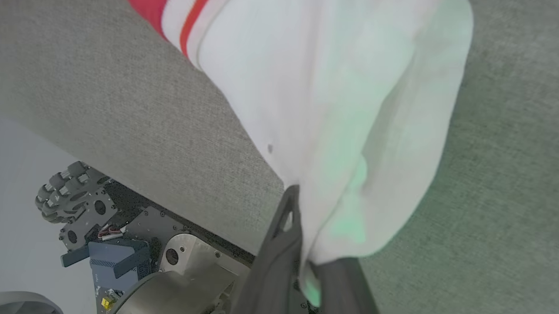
<question>The spot at pixel x=475, y=280 is how far from the camera?</question>
<answer>4.7 in</answer>
<question>From where this photo was taken, how far away is the spot at pixel x=118, y=85?</question>
<answer>6.7 in</answer>
<question>As seen in the photo, which lies farther from the camera: the spot at pixel x=209, y=162 or the spot at pixel x=98, y=147?</question>
<answer>the spot at pixel x=98, y=147</answer>
<question>is the spot at pixel x=105, y=138 closer than 20 in to the camera
(Y/N)</question>
<answer>Y</answer>
<question>Guess how far the spot at pixel x=554, y=29 is from the lens.</question>
<answer>3.3 in</answer>
